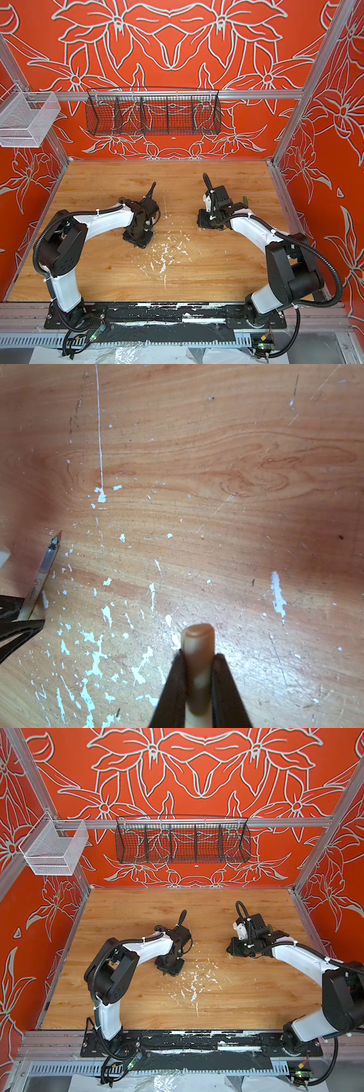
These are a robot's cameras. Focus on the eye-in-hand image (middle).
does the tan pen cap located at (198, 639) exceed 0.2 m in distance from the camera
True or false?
False

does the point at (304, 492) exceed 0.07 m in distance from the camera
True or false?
True

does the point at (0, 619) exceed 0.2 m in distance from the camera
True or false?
True

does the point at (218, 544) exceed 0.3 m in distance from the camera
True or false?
False

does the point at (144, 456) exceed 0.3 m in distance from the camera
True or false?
False

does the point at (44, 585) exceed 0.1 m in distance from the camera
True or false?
True

